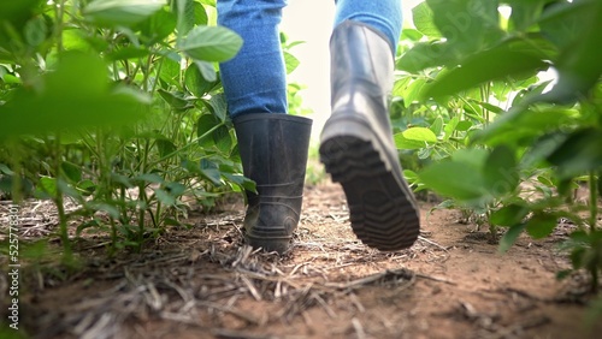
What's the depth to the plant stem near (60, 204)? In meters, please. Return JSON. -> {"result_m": 0.761}
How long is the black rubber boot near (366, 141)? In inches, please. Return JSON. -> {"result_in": 12.2}
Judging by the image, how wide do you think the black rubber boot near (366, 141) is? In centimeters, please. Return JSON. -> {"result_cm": 9.5}
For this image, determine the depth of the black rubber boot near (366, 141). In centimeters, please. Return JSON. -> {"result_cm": 76.3}
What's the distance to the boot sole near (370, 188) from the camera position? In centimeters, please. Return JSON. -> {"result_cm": 80.0}
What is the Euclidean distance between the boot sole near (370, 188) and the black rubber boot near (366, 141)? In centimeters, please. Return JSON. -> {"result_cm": 7.1}
